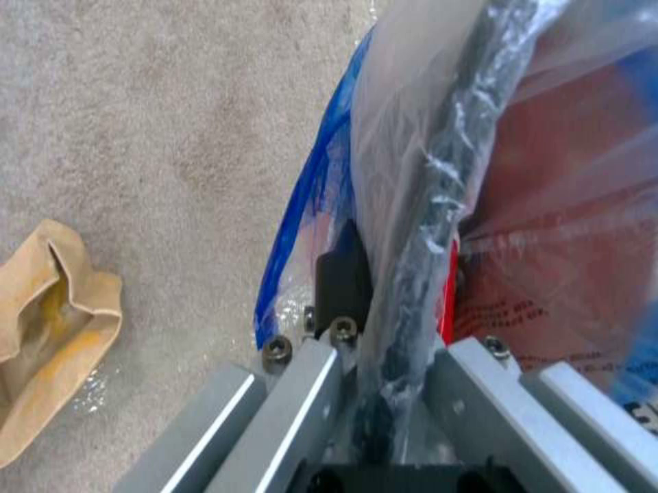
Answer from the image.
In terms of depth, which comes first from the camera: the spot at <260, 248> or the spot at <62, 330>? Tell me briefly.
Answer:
the spot at <62, 330>
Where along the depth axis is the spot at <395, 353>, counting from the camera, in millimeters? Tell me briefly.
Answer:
Close to 85 millimetres.
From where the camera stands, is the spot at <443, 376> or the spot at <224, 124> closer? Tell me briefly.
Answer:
That would be the spot at <443, 376>.
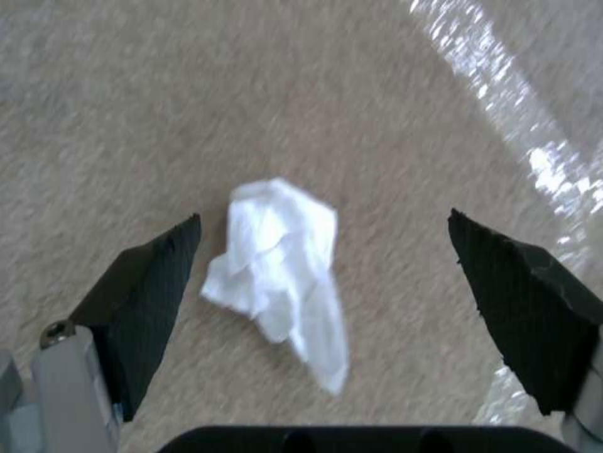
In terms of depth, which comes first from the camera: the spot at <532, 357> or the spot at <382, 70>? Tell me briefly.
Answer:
the spot at <532, 357>
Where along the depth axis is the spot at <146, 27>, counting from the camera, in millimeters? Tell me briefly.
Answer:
Close to 168 millimetres.
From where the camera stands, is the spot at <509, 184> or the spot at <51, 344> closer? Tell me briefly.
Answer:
That would be the spot at <51, 344>.
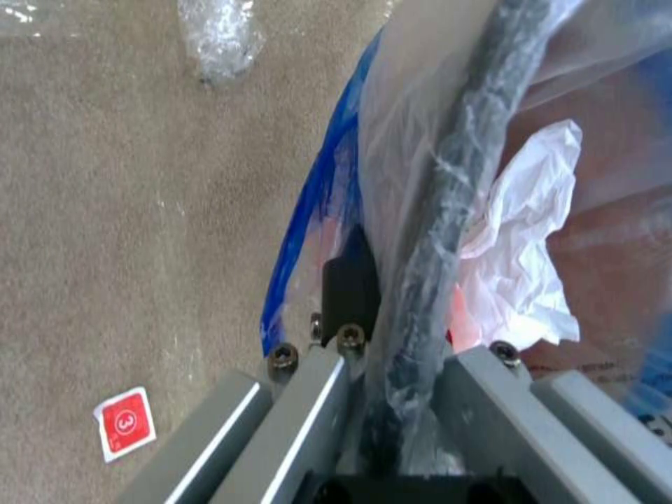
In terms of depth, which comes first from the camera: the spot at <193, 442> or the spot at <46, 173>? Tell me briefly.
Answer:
the spot at <193, 442>
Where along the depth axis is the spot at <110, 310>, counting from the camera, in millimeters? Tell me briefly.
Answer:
Close to 374 millimetres.
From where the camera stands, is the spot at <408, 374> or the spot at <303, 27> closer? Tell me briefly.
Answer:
That would be the spot at <408, 374>.
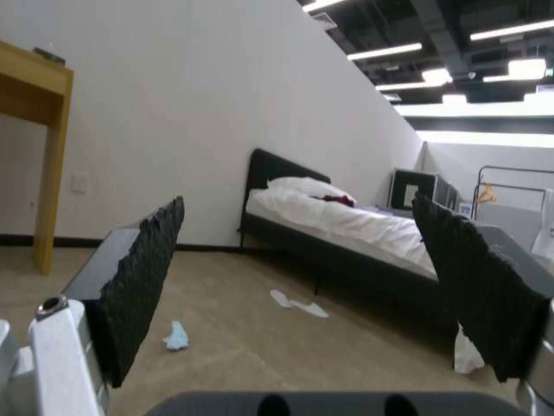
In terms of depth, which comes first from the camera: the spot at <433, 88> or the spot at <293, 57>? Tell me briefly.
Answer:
the spot at <293, 57>
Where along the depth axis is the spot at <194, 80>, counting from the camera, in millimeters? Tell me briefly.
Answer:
Close to 2403 millimetres.
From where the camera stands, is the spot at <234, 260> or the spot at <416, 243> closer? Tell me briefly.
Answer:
That would be the spot at <416, 243>.
